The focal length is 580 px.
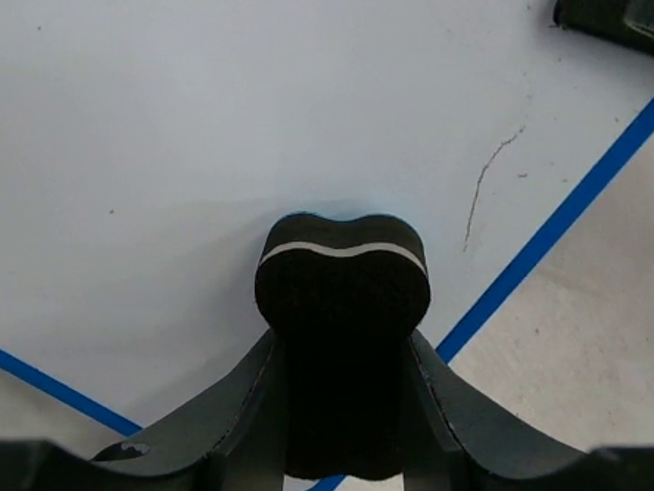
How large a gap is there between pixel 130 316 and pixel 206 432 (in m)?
0.095

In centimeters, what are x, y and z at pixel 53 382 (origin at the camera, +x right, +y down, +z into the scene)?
(-8.2, 4.1, 17.5)

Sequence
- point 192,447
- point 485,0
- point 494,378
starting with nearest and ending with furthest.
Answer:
point 192,447 → point 485,0 → point 494,378

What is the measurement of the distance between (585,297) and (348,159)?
0.176 metres

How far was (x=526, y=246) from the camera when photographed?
152 millimetres

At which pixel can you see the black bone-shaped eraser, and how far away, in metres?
[340,279], 0.124 metres

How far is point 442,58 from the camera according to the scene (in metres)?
0.143

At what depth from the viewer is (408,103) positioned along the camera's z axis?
0.147 m

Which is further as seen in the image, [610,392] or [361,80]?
[610,392]

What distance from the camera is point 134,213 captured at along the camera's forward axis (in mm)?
161

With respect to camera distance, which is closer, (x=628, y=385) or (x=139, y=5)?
(x=139, y=5)

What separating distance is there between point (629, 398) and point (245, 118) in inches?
8.80

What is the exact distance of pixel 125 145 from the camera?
0.157m

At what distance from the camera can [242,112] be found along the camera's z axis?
0.152m

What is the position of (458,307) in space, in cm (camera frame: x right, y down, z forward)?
(3.7, 1.7, 15.8)

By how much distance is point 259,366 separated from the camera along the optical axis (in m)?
0.113

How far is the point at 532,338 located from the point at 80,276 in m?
0.190

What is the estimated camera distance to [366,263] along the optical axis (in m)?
0.123
